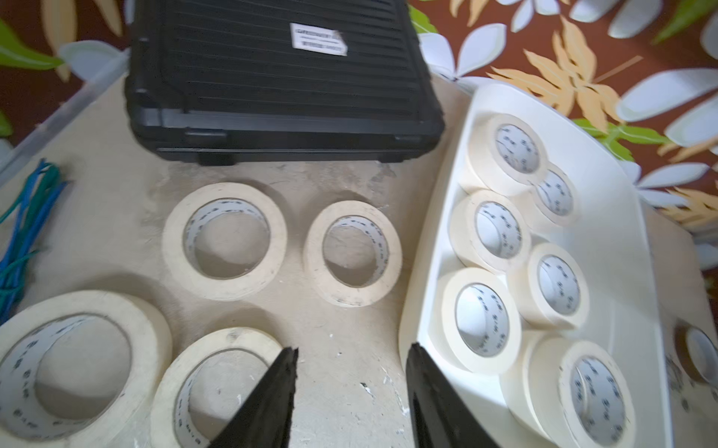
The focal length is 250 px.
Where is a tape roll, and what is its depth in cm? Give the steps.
Pixel: (218, 199)
Edges: (224, 183), (224, 300)
Apparent span = 300 - 183 = 117 px
Actual span: about 11.3 cm
Distance from the camera = focal length * actual span / apparent span = 250 * 11.3 / 117 = 24.1 cm
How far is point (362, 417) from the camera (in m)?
0.27
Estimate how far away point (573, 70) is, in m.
0.45
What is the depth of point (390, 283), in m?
0.29
